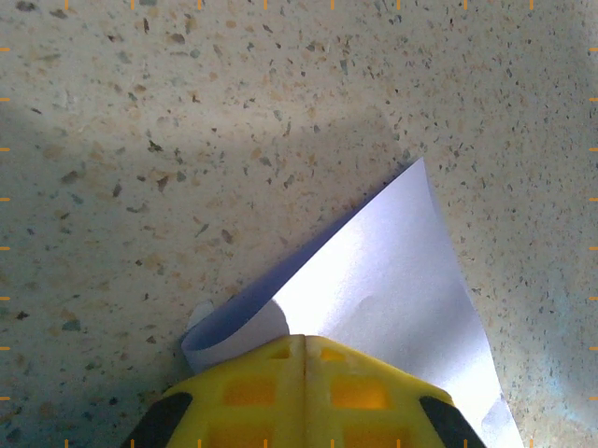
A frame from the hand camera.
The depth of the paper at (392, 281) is 5 inches.
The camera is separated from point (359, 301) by 4 inches.
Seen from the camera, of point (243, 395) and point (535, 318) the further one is point (535, 318).
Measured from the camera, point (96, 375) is 3 inches away.
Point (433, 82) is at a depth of 5 inches.
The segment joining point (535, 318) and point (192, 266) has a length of 7 inches.
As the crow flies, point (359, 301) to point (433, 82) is 3 inches.
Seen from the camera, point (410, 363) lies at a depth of 5 inches.
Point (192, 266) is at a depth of 3 inches.
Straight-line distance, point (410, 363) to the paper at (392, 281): 1 inch.
